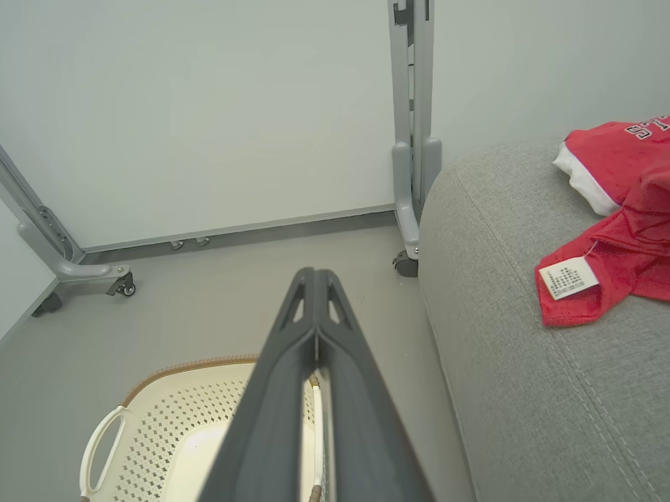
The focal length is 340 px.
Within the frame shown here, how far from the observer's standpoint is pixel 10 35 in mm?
659

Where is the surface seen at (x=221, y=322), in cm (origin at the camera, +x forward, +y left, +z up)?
(79.0, 27.3, -17.1)

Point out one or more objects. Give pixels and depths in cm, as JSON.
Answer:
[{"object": "seat", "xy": [555, 390], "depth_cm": 24.9}]

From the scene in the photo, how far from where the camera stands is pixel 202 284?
0.915 m

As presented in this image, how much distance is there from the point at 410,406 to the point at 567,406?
0.372m

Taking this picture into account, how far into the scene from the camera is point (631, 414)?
20.9 centimetres

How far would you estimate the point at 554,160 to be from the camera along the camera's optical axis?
0.411 meters

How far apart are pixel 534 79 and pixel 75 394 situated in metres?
1.201

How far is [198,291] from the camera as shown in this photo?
0.893 m

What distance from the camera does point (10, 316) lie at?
741 mm

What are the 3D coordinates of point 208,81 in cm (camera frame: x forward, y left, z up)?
(73.8, 27.5, 36.8)

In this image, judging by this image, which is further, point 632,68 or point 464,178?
point 632,68

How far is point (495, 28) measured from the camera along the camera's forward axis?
2.273ft

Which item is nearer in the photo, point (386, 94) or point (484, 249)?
point (484, 249)

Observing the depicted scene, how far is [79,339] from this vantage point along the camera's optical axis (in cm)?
81.4

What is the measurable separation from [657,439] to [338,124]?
2.446ft

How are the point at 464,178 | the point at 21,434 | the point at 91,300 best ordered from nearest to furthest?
the point at 464,178 → the point at 21,434 → the point at 91,300

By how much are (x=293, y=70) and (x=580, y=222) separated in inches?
24.40
